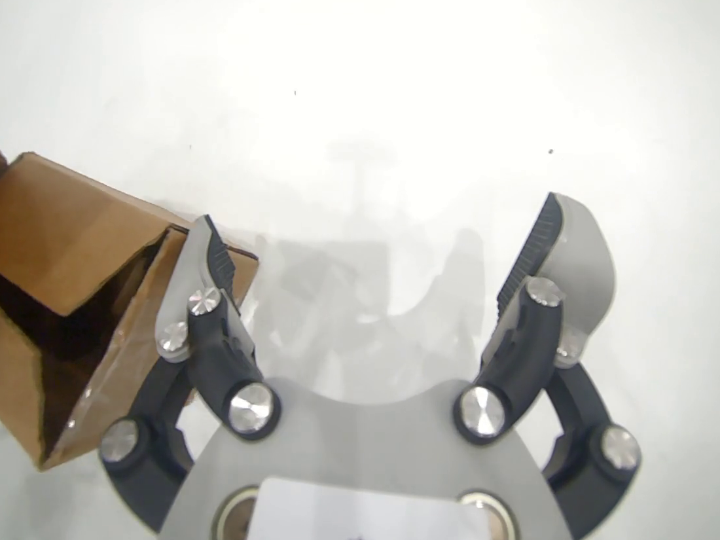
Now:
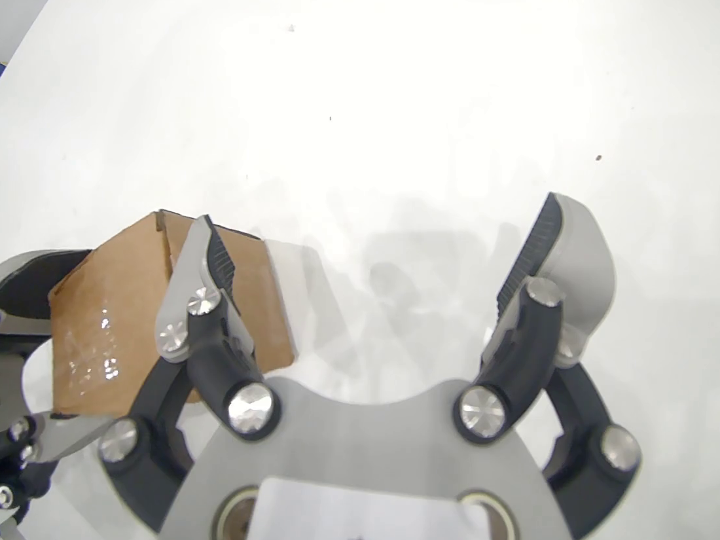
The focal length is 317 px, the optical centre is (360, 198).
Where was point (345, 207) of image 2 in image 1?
[302, 202]
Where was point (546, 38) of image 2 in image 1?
[496, 61]
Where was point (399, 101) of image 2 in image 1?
[362, 99]
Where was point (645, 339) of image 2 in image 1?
hidden
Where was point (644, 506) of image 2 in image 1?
hidden
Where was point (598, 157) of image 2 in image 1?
[539, 169]
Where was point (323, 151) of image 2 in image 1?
[279, 141]
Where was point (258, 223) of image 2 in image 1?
[198, 215]
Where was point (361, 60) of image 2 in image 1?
[323, 54]
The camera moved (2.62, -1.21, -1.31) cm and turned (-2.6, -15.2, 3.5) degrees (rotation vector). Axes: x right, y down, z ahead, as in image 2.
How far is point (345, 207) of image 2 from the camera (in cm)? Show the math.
Match in image 1: (302, 202)
Lens distortion: small
Corrected for the turn = (302, 202) rotated by (2.6, 15.2, -3.5) degrees = (387, 189)
Shift in x = 387 − 345 = 42 px
Pixels from centre = 387 − 360 = 27 px
Depth = (focal length × move right − pixels from centre × move ahead) ÷ shift = (317 × 2.62 − 27 × (-1.31)) ÷ 42 = (830.54 − (-35.37)) ÷ 42 = 865.91 ÷ 42 = 20.6 cm
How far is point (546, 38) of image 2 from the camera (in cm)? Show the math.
Match in image 1: (496, 61)
Lens distortion: small
Corrected for the turn = (496, 61) rotated by (2.6, 15.2, -3.5) degrees = (605, 6)
Shift in x = 605 − 546 = 59 px
Pixels from centre = 605 − 360 = 245 px
Depth = (focal length × move right − pixels from centre × move ahead) ÷ shift = (317 × 2.62 − 245 × (-1.31)) ÷ 59 = (830.54 − (-320.95)) ÷ 59 = 1151.49 ÷ 59 = 19.5 cm
